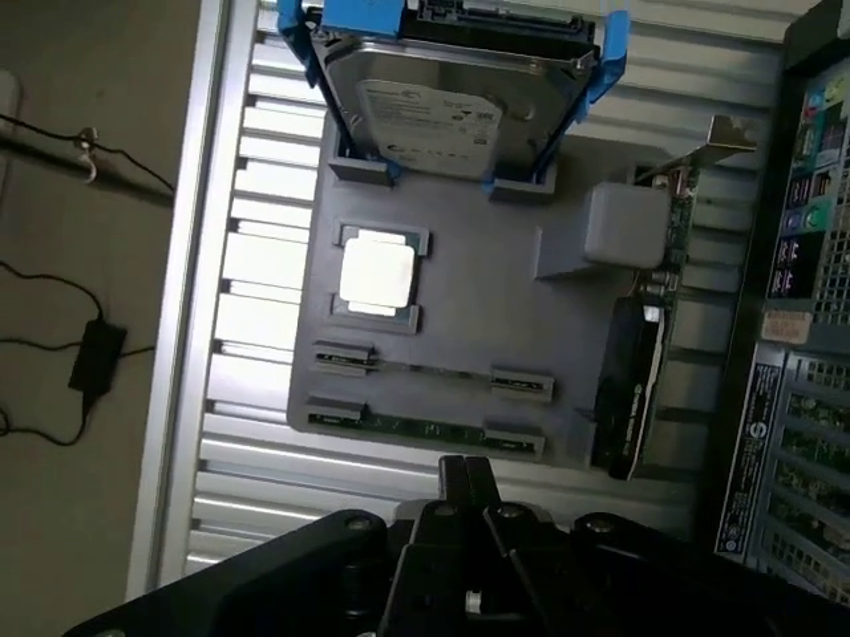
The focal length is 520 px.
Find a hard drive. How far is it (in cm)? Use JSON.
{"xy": [441, 86], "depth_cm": 20.1}
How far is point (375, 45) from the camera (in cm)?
18.1
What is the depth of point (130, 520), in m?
1.226
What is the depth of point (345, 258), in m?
0.314
